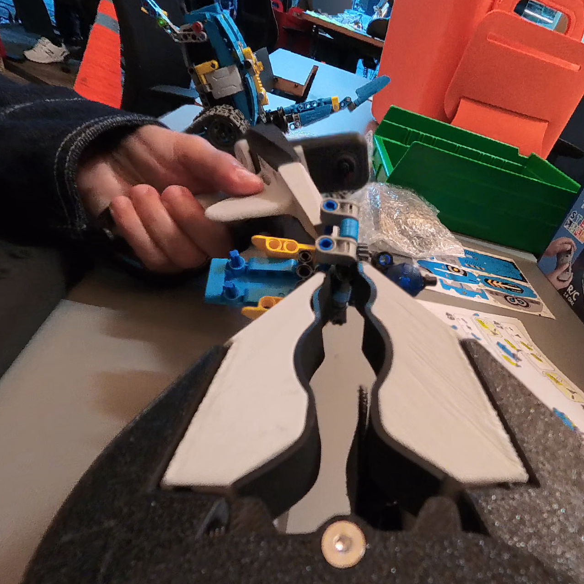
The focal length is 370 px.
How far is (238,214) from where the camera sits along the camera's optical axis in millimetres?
200

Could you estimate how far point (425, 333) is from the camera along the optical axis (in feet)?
0.305

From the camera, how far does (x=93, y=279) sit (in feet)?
0.945

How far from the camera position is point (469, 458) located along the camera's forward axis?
61 mm

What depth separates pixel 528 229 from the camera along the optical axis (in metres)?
0.491

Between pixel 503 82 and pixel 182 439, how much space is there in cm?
72.1

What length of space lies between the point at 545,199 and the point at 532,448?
520 millimetres

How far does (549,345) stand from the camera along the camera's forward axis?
0.335 metres

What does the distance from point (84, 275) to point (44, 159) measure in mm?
82

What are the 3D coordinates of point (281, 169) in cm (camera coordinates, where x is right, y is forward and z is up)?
(-0.3, 20.6, 6.6)

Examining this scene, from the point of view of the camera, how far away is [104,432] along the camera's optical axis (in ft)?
0.655

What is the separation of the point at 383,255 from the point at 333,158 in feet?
0.578

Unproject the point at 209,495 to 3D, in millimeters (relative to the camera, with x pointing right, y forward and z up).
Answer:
(-13, 64, -34)

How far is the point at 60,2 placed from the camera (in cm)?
302.2

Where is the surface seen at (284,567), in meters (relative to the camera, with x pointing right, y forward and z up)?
(-0.001, 0.048, -0.037)

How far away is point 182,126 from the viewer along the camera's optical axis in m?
0.583
